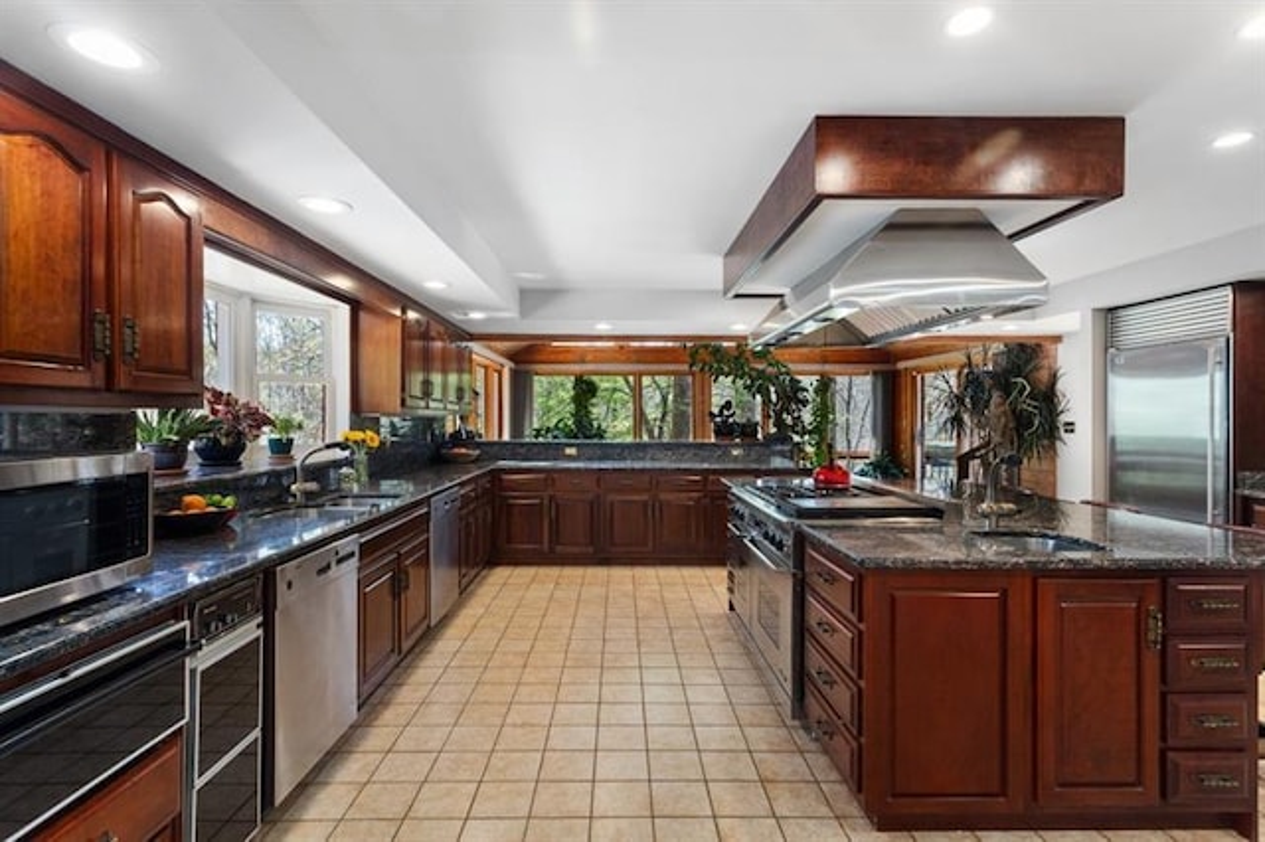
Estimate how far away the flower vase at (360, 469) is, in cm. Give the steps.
Edge pixels: (360, 449), (361, 490)
Real span ≈ 24.5 cm
Span in pixels = sqrt((361 - 360)^2 + (490 - 449)^2) = 41 px
Focal length ≈ 640 px
Distance from the camera = focal length * real span / span in pixels = 640 * 24.5 / 41 = 382.4 cm
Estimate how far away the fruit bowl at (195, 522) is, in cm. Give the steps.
Edge pixels: (153, 520), (235, 516)
Real span ≈ 29.2 cm
Span in pixels = sqrt((235 - 153)^2 + (520 - 516)^2) = 82 px
Distance from the camera = focal length * real span / span in pixels = 640 * 29.2 / 82 = 227.9 cm
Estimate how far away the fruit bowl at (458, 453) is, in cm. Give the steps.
Edge pixels: (440, 454), (480, 454)
Real span ≈ 36.8 cm
Span in pixels = 480 - 440 = 40 px
Distance from the camera = focal length * real span / span in pixels = 640 * 36.8 / 40 = 588.8 cm
